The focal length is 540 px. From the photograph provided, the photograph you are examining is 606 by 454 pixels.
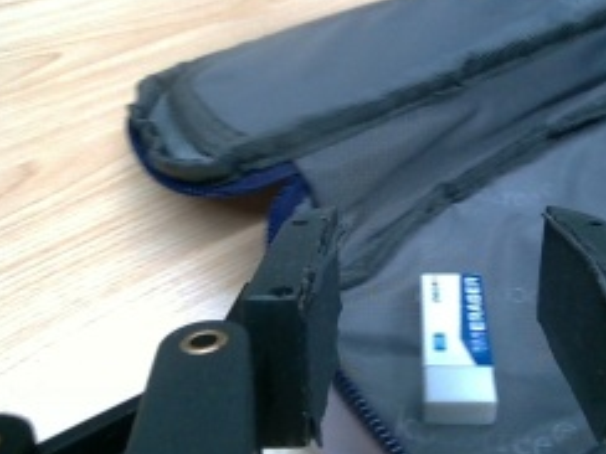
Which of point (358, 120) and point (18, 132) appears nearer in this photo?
point (358, 120)

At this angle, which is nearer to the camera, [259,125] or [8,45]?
[259,125]

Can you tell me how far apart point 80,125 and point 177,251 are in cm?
7.7

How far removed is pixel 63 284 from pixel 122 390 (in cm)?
4.4

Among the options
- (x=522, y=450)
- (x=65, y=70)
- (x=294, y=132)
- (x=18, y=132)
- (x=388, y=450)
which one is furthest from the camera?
(x=65, y=70)

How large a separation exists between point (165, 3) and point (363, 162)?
16.5 centimetres

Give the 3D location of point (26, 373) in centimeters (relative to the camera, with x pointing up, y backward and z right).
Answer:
(-4.2, -16.7, -7.8)

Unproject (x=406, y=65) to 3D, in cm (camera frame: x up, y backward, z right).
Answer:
(5.2, -17.0, 3.3)

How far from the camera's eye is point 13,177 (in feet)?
0.695

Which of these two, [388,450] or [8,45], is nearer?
[388,450]

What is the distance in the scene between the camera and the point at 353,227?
0.571 ft

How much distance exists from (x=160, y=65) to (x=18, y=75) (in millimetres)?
58

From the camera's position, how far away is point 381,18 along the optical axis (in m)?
0.214

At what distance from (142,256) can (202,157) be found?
45 mm

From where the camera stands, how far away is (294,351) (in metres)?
0.075

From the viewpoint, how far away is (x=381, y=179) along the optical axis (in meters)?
0.171

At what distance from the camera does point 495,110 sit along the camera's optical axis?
0.588ft

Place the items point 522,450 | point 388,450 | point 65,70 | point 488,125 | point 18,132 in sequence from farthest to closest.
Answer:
point 65,70
point 18,132
point 488,125
point 522,450
point 388,450

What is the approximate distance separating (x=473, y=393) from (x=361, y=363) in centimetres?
3.4

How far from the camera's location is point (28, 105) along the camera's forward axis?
0.234 meters

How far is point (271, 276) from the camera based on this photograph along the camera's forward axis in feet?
0.263

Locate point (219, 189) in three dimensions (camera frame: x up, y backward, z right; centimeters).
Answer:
(1.1, -15.6, -2.3)

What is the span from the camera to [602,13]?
0.176 meters
